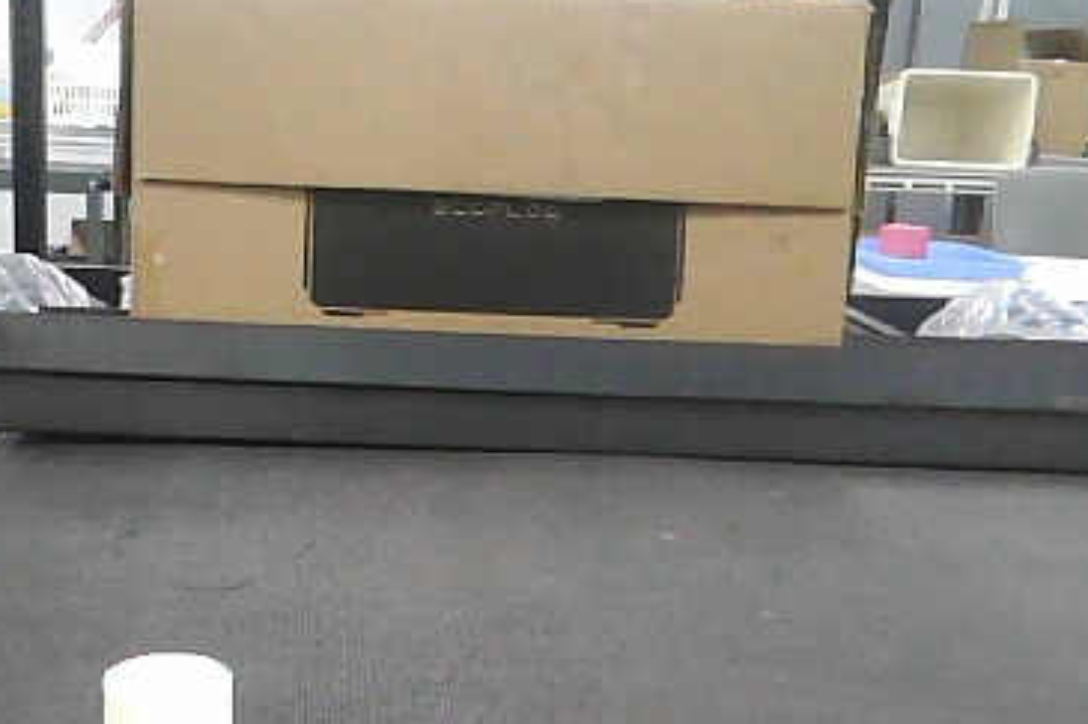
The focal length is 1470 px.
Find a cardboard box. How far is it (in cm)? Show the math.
Pixel: (359, 153)
Edges: (130, 144), (854, 173)
Span in pixels = √((854 − 130)² + (173 − 144)²) = 725 px
True span ≈ 46.1 cm
Depth = focal length × true span ÷ span in pixels = 1470 × 46.1 ÷ 725 = 93.5 cm
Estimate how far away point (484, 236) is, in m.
0.939
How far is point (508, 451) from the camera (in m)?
0.959
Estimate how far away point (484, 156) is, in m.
0.927
